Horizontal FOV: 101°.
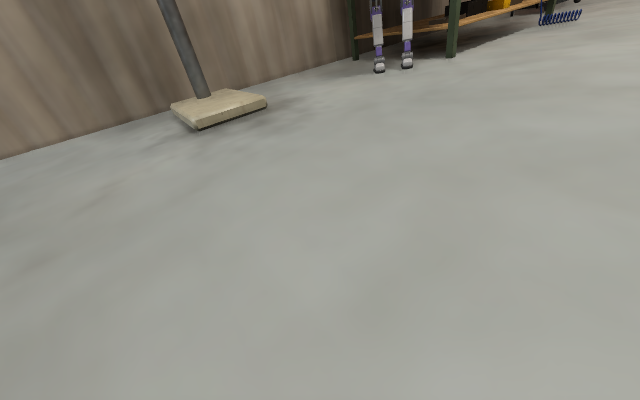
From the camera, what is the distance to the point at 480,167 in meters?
0.67

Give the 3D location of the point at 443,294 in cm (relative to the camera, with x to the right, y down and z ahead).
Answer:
(18.6, 14.2, 39.9)

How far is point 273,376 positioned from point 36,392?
0.35 metres

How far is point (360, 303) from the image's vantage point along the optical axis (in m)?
0.41

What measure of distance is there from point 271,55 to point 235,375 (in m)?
2.59

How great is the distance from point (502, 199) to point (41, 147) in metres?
2.57

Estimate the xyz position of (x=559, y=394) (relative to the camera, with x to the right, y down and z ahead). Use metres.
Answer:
(0.254, 0.207, 0.281)

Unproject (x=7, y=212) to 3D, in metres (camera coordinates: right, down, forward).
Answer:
(-1.126, 0.045, 0.955)

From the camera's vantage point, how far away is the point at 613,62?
1171 mm

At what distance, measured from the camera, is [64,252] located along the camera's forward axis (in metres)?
0.67

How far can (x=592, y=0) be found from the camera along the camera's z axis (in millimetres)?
3392

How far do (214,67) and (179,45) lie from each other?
569 mm

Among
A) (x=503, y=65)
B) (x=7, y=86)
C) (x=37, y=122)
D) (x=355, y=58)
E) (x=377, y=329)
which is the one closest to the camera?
(x=377, y=329)

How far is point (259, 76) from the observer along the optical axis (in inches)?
95.02

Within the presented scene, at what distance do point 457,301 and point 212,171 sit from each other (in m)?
0.84

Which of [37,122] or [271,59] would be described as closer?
[37,122]

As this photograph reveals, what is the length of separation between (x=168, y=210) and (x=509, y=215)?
838 mm

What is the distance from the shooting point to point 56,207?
3.004 feet

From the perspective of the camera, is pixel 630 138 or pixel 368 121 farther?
pixel 368 121

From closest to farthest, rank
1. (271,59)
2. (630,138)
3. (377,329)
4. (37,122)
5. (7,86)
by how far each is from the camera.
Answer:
(377,329), (630,138), (7,86), (37,122), (271,59)

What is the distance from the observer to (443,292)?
1.317ft

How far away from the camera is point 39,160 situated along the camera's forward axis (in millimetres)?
1501

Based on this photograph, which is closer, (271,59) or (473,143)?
(473,143)
